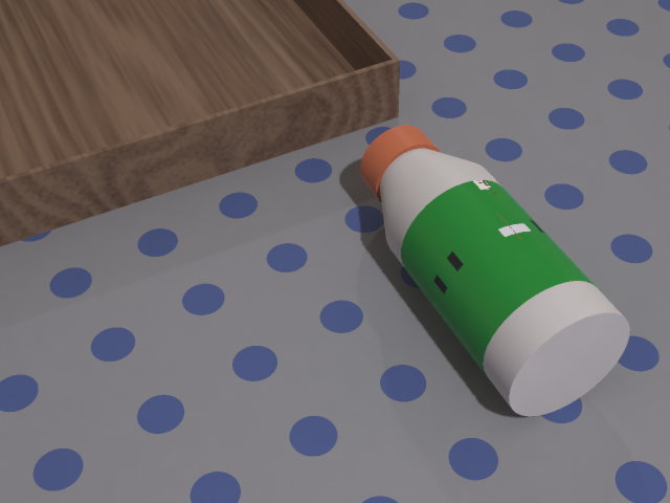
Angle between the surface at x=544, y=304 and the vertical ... 75°
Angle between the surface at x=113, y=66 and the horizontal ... 0°
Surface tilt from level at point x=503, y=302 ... 39°
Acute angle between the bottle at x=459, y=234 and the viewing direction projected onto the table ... 25°
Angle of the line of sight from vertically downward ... 45°
